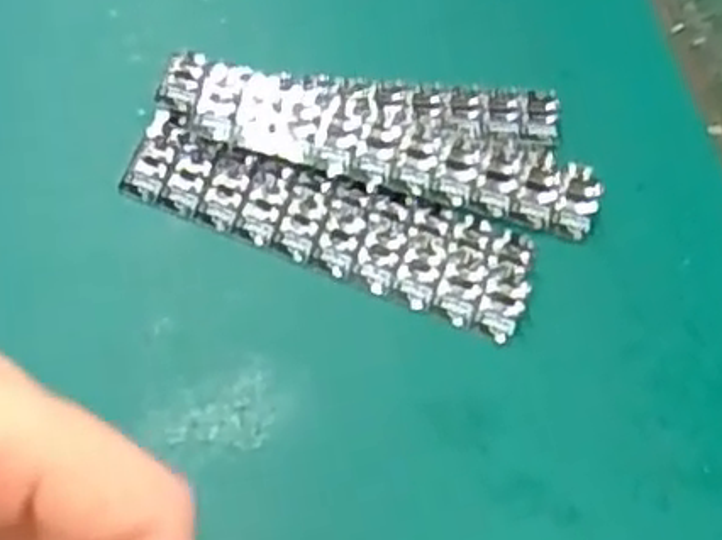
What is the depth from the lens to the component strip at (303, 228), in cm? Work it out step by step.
Edges: (138, 145), (530, 296)
True size across the view ≈ 11.0 cm
Size in the image = sqrt((530 - 138)^2 + (296 - 145)^2) = 420 px
Focal length ≈ 1110 px
Distance from the camera = focal length * true size / size in the image = 1110 * 11.0 / 420 = 29.1 cm
